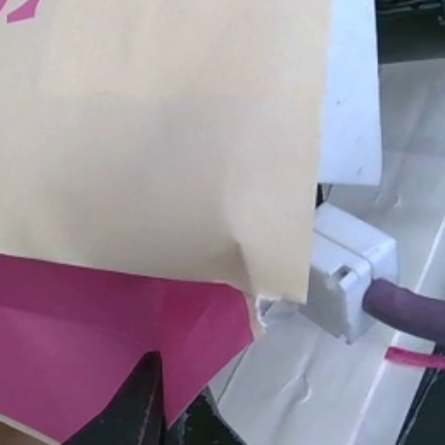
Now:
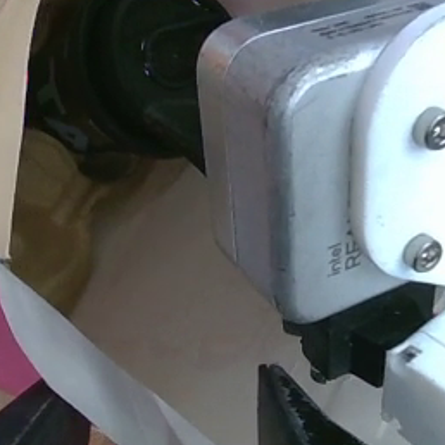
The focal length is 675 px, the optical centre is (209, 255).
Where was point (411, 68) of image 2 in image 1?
moved
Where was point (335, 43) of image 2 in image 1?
moved
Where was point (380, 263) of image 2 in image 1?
moved
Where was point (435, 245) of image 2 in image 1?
moved
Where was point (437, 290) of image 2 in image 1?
moved
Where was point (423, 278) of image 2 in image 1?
moved
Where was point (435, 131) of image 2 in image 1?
moved
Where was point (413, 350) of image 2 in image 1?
moved
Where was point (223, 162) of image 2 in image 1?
moved
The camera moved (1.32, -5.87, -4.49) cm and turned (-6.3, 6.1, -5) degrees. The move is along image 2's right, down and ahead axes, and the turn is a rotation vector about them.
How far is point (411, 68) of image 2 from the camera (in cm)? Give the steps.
Match in image 1: it moved, so can't triangulate
Depth ≈ 8.4 cm
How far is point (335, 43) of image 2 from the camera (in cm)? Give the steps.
Match in image 1: it moved, so can't triangulate
Depth ≈ 8.7 cm
